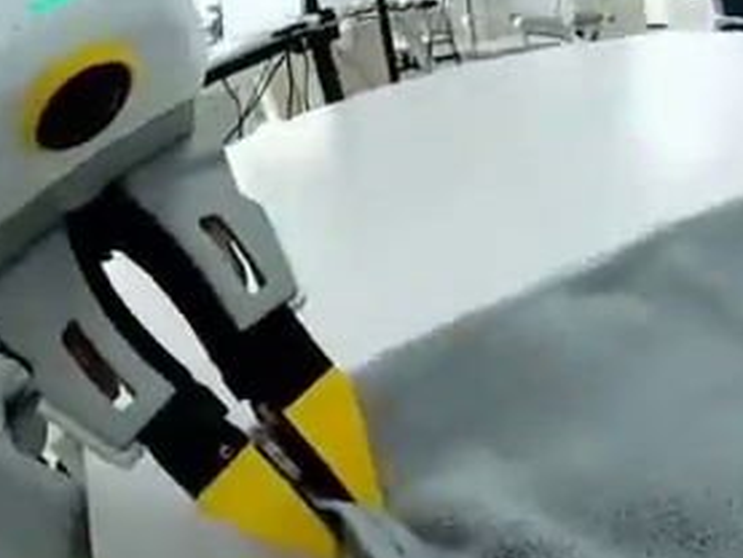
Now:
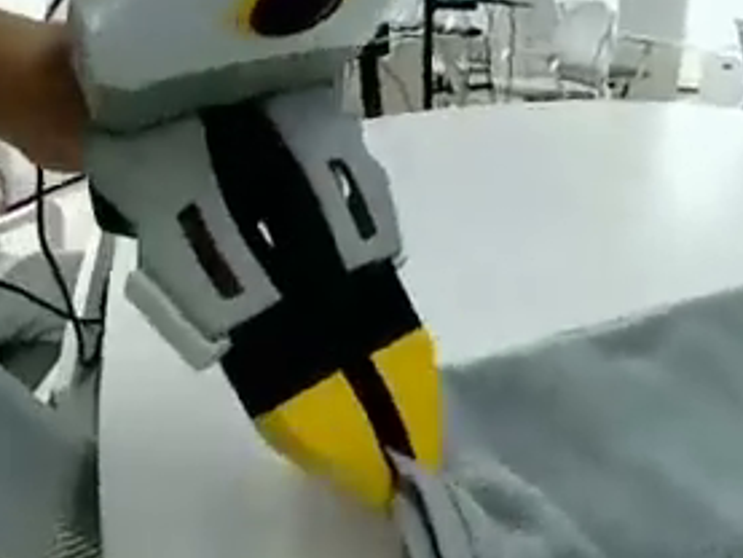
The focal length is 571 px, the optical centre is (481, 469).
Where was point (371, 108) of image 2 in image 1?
[332, 95]
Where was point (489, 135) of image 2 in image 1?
[448, 102]
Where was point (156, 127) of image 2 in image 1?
moved
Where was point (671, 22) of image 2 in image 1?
out of view
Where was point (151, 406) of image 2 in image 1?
hidden
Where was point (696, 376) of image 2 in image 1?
[684, 310]
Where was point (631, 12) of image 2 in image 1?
out of view
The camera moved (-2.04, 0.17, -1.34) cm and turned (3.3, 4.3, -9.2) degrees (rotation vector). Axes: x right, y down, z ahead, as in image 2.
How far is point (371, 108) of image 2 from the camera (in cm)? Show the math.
In image 1: (332, 95)
Lens distortion: too large to triangulate
Depth by eye ≈ 81.8 cm
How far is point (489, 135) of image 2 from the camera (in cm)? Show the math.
In image 1: (448, 102)
Lens distortion: too large to triangulate
Depth by eye ≈ 54.8 cm
